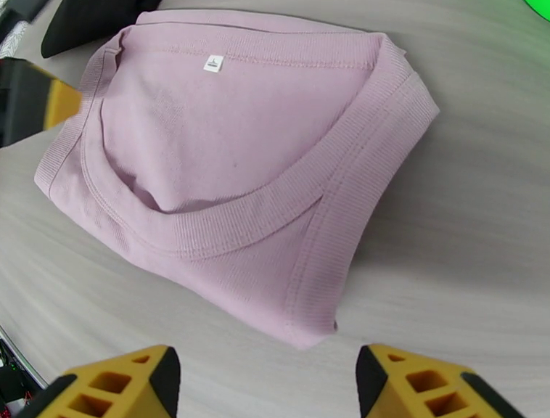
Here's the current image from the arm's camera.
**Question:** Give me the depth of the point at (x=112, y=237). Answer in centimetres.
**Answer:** 19.5

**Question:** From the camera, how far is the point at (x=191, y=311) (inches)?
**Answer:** 7.7

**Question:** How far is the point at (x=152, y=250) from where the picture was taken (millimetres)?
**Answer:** 177

